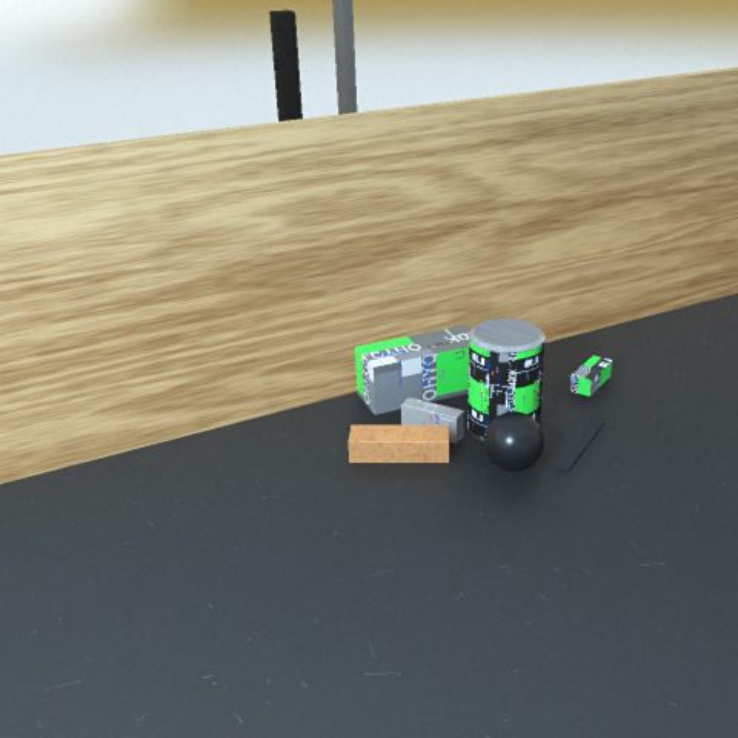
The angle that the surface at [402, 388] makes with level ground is 90 degrees.
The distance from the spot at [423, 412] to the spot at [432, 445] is 0.053 m.
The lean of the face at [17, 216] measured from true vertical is 0 degrees.
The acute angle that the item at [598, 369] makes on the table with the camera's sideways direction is 53 degrees.
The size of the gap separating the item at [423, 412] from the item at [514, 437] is 0.039 m.
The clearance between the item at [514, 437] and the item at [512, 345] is 0.005 m.
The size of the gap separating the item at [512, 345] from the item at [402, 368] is 0.046 m.
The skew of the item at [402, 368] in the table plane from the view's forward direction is 70 degrees.
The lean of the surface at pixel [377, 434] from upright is 89 degrees.
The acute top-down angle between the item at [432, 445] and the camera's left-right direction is 5 degrees.
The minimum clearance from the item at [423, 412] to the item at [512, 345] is 0.007 m.
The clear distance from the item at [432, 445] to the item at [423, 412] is 0.006 m.
